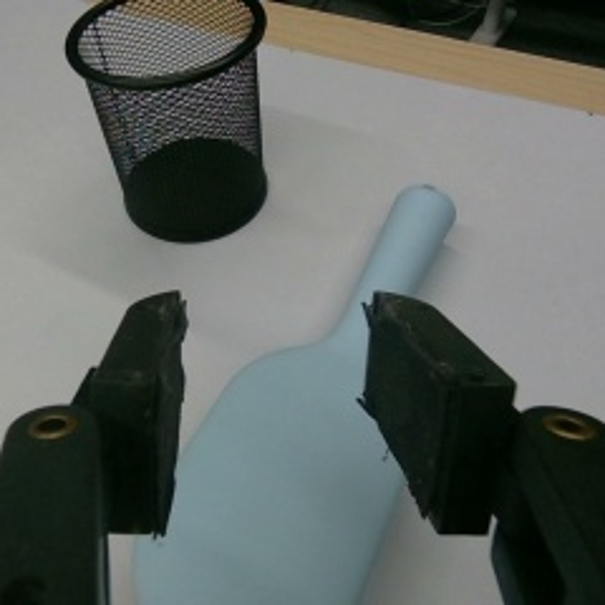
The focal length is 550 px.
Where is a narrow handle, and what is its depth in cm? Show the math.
Pixel: (419, 220)
Edges: (372, 257), (420, 281)
Apparent size = sqrt((420 - 372)^2 + (281 - 257)^2) = 54 px
Actual size ≈ 2.3 cm
Distance from the camera = focal length * actual size / apparent size = 550 * 2.3 / 54 = 23.4 cm
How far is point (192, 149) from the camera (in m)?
0.250
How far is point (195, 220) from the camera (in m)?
0.284
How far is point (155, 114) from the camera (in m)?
0.232
